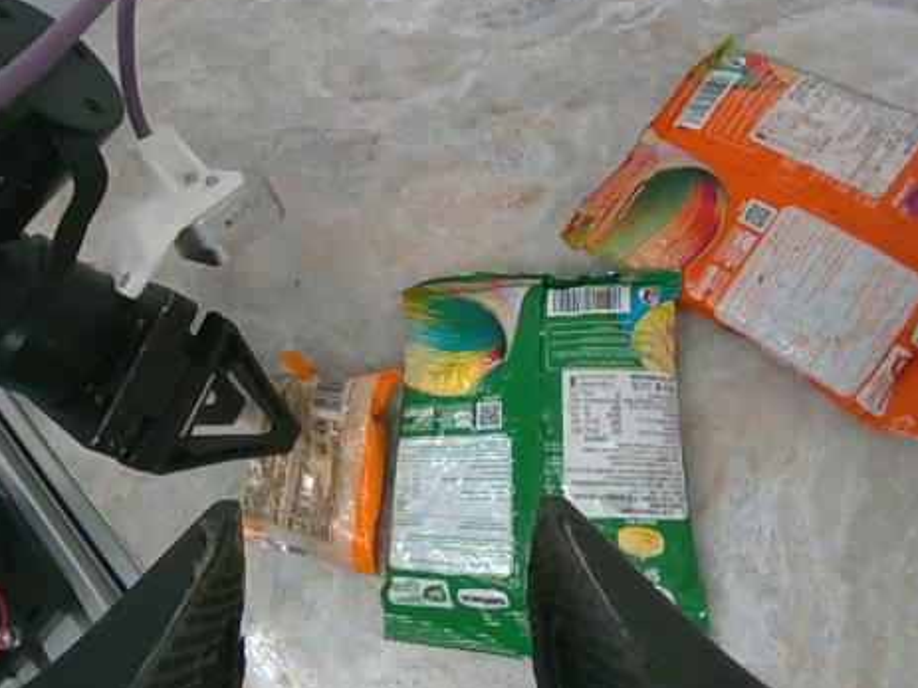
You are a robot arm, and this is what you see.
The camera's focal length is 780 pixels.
[request] Is a leftward move in the image the correct choice for getting from the green packet seen at (538,375) to the orange-yellow packet seen at (825,221)?
[reply] No
[request] Which way would a fan aimed from the green packet seen at (538,375) at the orange-yellow packet seen at (825,221) push the air, left or right as seen by the camera?
[reply] Right
